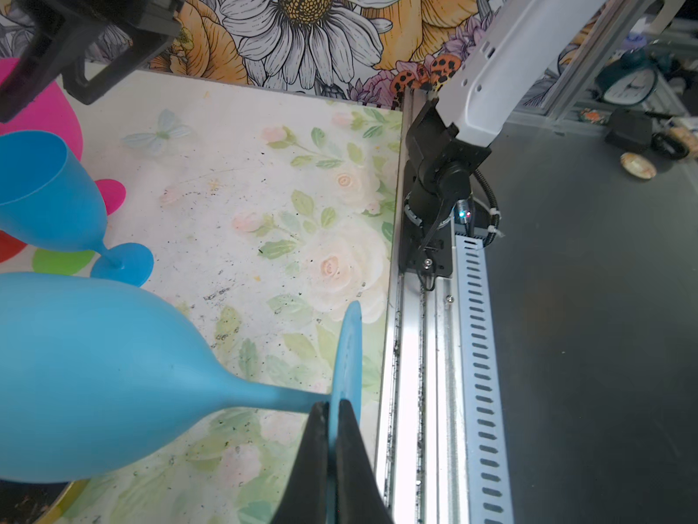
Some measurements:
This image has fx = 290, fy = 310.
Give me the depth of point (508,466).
308mm.
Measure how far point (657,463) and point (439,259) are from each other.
282mm.
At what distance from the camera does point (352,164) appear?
493mm.
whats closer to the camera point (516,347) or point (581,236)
Point (516,347).
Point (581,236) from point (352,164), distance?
362mm.
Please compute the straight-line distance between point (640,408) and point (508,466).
170mm.
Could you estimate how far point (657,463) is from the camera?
323mm.
